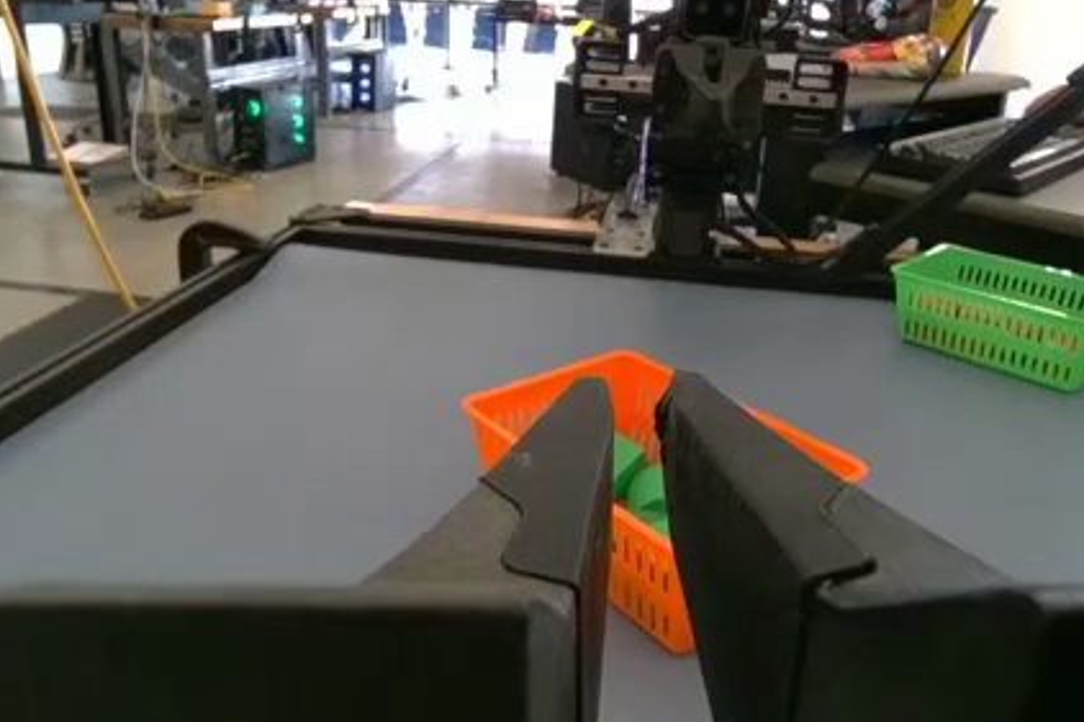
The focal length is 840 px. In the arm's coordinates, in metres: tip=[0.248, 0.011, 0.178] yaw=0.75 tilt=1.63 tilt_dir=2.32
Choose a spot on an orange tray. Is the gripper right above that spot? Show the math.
Orange tray: at (504, 407)
Where the gripper would land: below the picture
Gap right in the picture ≈ -0.033 m
Gap up in the picture ≈ 0.270 m
Picture right, in the arm's axes = (cos(yaw), sin(yaw)) = (cos(0.75), sin(0.75)) = (0.732, 0.682)
Picture up, in the arm's axes = (-sin(yaw), cos(yaw)) = (-0.682, 0.732)
Move = gap right × picture right + gap up × picture up = -0.033 × (0.732, 0.682) + 0.270 × (-0.682, 0.732) = (-0.208, 0.175) m
Target = tip + move = (0.248, 0.011) + (-0.208, 0.175) = (0.040, 0.186) m
Length of the move = √((-0.208)² + 0.175²) = 0.272 m
Lined up (within 0.02 m)? 0.272 ≥ 0.02, so no
